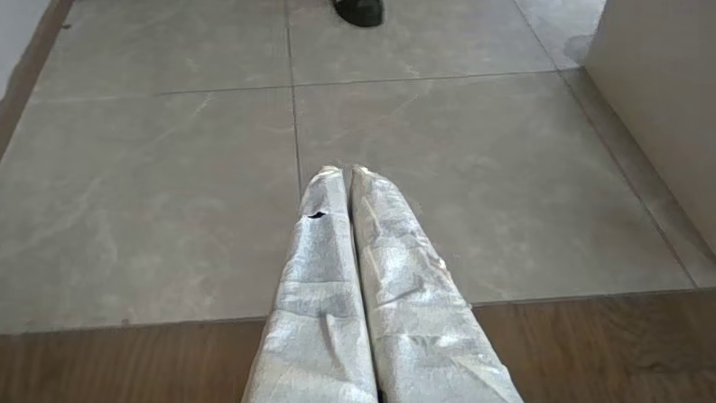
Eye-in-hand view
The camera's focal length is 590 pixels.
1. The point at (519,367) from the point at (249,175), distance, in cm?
approximately 58.3 cm
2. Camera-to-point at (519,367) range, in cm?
approximately 86.1 cm
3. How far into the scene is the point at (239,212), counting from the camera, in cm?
approximately 104.5 cm
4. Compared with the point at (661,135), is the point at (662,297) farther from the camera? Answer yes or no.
no
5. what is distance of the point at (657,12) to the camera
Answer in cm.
approximately 114.0 cm
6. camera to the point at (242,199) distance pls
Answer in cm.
approximately 107.2 cm
